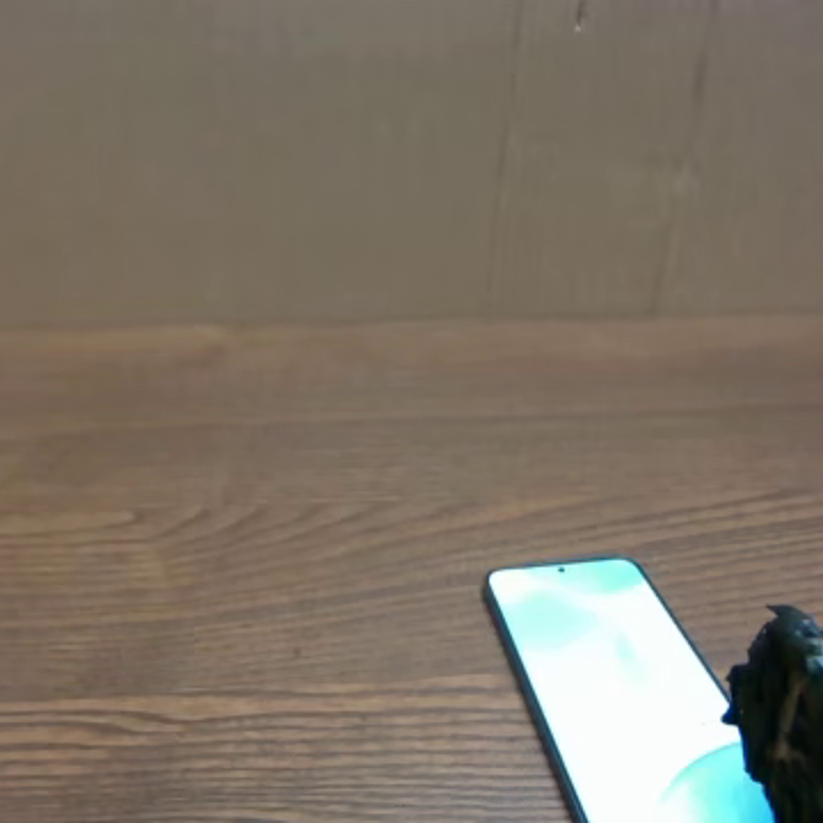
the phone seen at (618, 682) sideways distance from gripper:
right by 11.1 cm
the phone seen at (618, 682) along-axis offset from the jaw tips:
14.9 cm
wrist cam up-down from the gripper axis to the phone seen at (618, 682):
down by 15.5 cm
